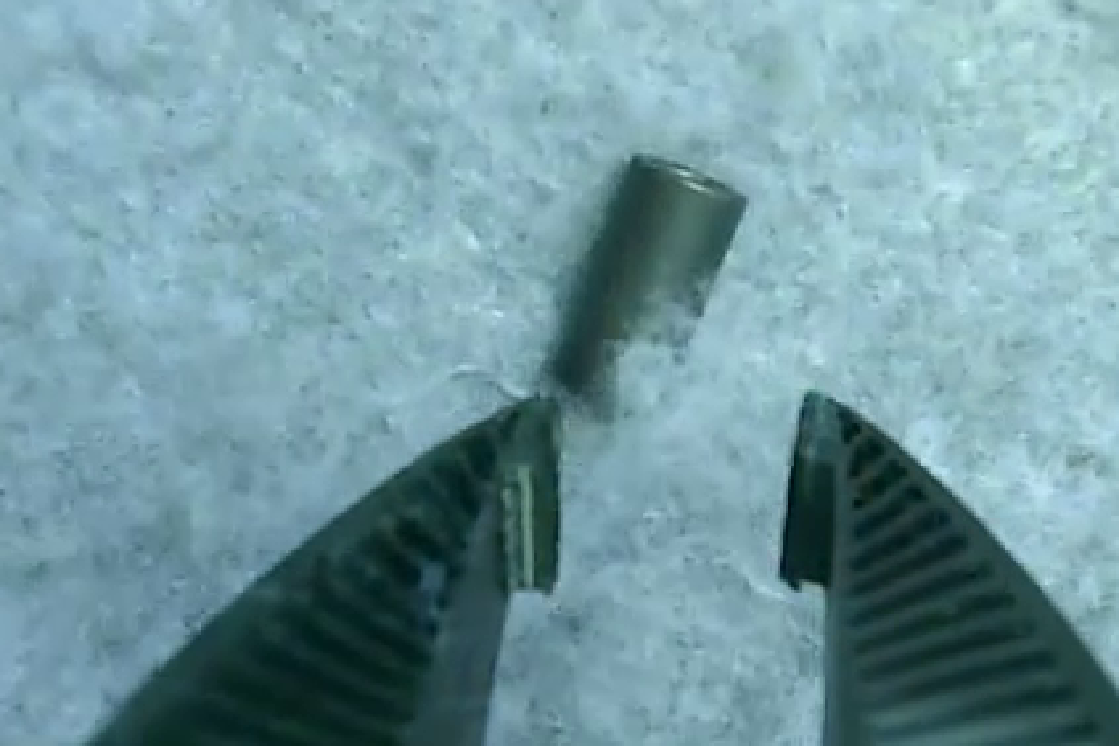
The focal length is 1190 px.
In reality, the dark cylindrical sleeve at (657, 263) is 1.9 centimetres wide.
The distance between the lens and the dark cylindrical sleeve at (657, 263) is 16.7 centimetres.
